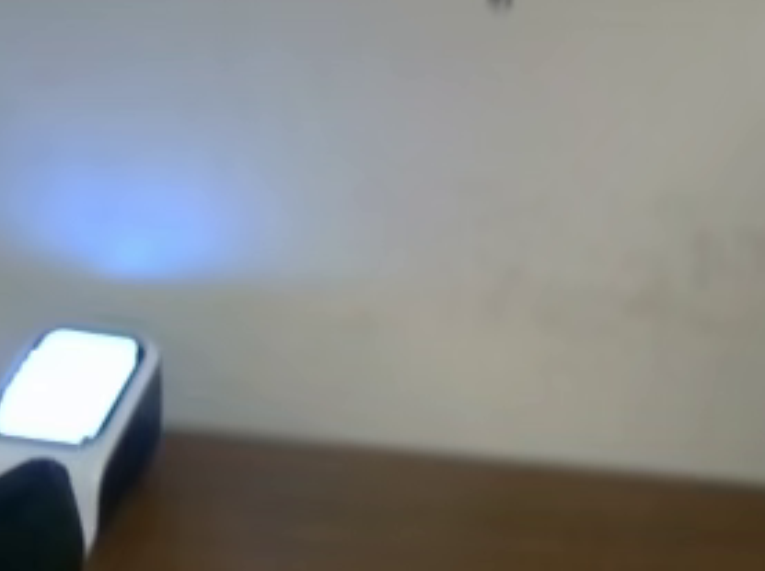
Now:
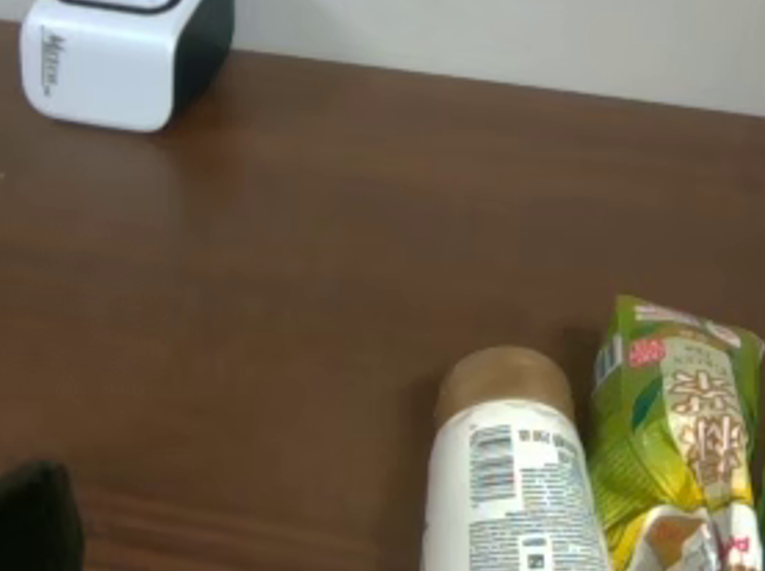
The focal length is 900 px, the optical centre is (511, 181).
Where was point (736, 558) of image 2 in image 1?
out of view
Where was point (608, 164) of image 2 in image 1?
[522, 559]
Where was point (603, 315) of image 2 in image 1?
out of view
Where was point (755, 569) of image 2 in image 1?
out of view
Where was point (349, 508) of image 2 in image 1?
out of view
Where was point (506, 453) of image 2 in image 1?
out of view
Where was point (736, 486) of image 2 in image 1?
out of view
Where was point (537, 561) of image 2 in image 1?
out of view
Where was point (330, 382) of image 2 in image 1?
out of view
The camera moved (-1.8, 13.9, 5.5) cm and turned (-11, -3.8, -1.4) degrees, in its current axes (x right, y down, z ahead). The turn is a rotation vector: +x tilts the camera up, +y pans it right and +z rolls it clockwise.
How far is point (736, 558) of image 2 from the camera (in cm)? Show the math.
In image 1: out of view, so can't triangulate
Depth ~ 24.3 cm
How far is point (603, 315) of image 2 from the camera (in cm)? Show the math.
In image 1: out of view, so can't triangulate
Depth ~ 41.5 cm
